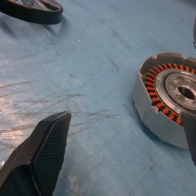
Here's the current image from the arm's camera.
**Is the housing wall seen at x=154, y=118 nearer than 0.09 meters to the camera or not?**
no

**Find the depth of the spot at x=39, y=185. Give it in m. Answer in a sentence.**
The spot at x=39, y=185 appears at a camera distance of 0.064 meters.

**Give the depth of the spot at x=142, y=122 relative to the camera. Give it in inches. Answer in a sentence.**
The range from the camera to the spot at x=142, y=122 is 5.9 inches.

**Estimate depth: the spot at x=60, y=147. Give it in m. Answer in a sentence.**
The camera sees the spot at x=60, y=147 at a depth of 0.086 meters.

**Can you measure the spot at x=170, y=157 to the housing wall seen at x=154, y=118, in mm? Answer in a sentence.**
The vector from the spot at x=170, y=157 to the housing wall seen at x=154, y=118 has a length of 39 millimeters.

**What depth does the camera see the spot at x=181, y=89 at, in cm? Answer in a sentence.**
The depth of the spot at x=181, y=89 is 14.9 centimeters.

